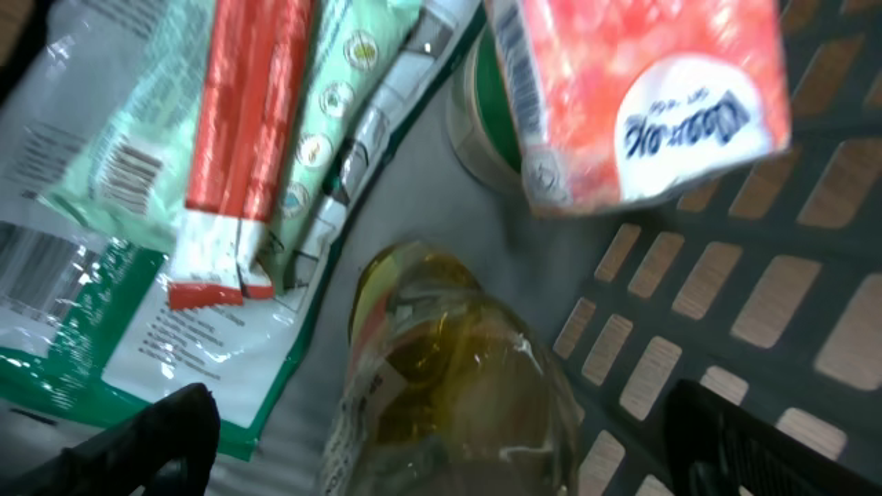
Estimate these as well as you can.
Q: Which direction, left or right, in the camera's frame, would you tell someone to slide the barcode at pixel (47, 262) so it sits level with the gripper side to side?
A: right
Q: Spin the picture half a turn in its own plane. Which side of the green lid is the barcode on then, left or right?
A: right
